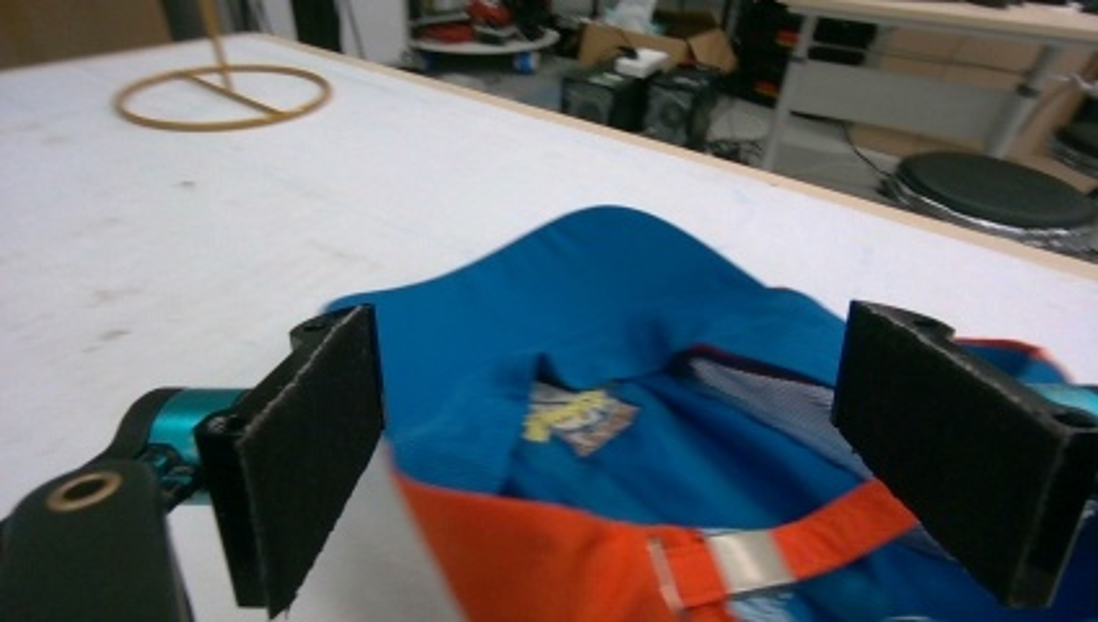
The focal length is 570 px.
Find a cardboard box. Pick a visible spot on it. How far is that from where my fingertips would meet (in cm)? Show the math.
Where the fingertips would meet: at (593, 343), depth: about 11.2 cm
Cardboard box: at (692, 40), depth: about 239.9 cm
Forward = object depth - fingertip depth = 239.9 - 11.2 = 228.7 cm
Right of the fingertips: about 60.7 cm
Down from the fingertips: about -116.1 cm
Total distance = sqrt(forward^2 + right^2 + down^2) = sqrt(228.7^2 + 60.7^2 + (-116.1)^2) = 263.6 cm
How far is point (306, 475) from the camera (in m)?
0.073
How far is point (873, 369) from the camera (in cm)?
9.2
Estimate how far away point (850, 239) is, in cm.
33.5
